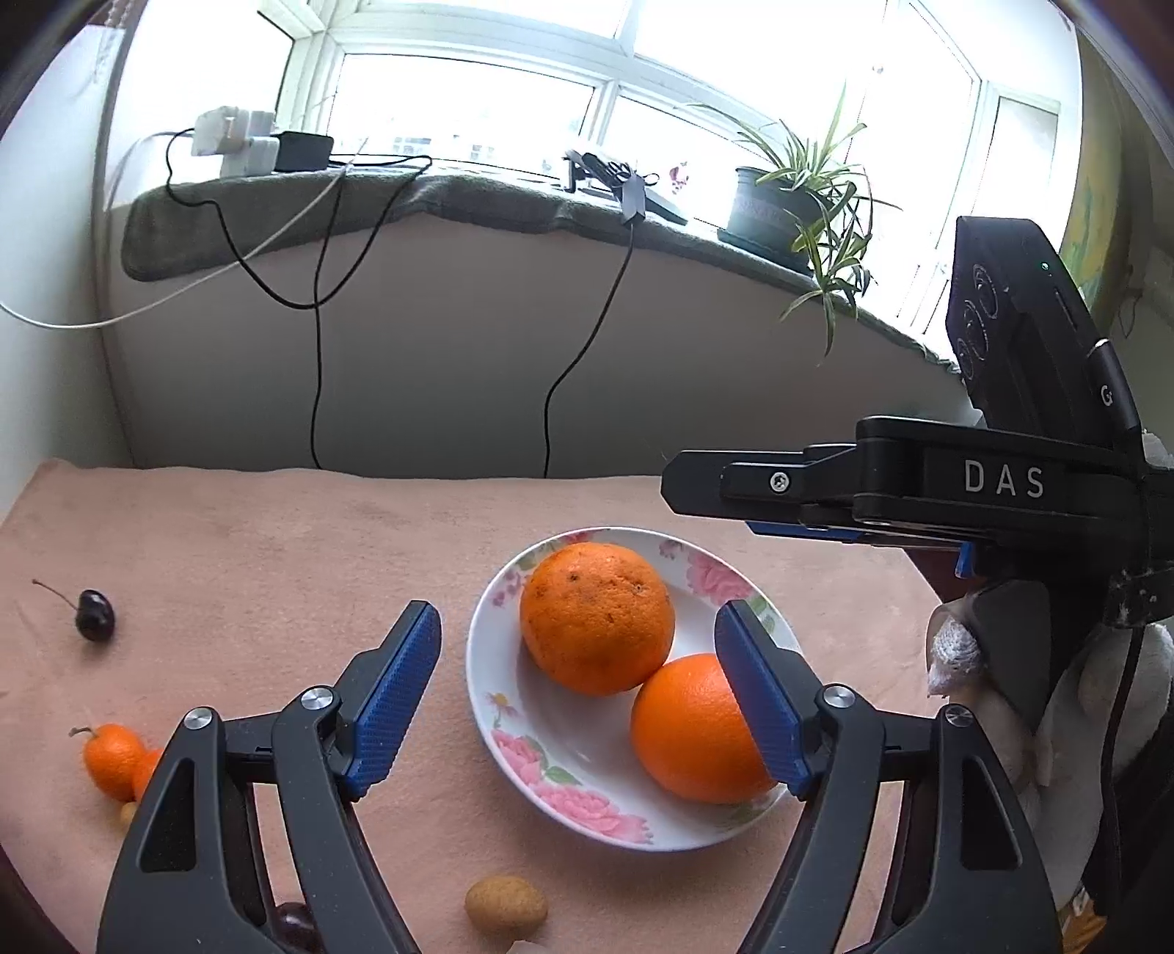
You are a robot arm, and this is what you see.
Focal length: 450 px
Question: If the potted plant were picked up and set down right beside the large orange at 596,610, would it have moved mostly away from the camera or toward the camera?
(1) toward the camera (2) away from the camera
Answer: 1

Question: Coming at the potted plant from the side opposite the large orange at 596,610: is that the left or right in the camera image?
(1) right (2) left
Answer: 1

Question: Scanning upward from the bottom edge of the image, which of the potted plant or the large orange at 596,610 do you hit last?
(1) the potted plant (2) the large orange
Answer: 1

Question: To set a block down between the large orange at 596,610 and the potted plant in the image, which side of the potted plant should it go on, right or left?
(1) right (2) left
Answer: 2

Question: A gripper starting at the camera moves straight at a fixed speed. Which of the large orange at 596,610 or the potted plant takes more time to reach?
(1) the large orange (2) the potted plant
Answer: 2

